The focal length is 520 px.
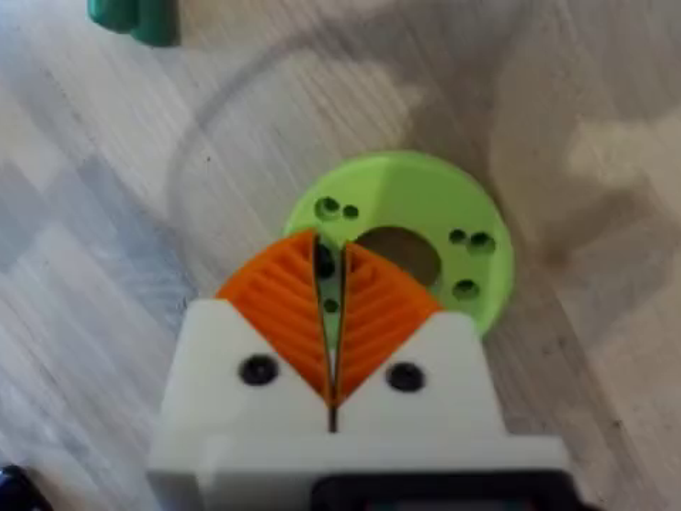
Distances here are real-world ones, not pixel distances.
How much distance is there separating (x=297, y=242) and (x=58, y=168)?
4.89 inches

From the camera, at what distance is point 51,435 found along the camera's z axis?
293mm

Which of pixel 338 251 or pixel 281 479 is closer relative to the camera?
pixel 281 479

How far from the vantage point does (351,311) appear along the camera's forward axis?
16.6 centimetres

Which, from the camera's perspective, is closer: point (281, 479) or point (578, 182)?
point (281, 479)

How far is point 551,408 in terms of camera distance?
22.9 cm

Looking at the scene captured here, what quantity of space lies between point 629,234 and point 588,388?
68 millimetres

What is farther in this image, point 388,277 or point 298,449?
point 388,277

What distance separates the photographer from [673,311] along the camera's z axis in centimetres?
20.5

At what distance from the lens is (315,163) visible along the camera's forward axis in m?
0.21

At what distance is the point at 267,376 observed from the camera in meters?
0.14

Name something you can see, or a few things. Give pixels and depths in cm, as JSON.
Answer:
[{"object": "lime-green disc", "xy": [405, 243], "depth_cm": 20.0}]

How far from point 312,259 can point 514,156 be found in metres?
0.08

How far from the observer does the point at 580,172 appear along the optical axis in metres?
0.19

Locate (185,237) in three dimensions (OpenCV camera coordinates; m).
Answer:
(-0.070, -0.008, 0.230)

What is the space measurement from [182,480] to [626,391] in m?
0.19

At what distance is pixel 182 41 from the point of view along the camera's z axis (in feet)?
0.65

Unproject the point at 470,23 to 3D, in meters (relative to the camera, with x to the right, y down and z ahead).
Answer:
(0.045, -0.080, 0.180)
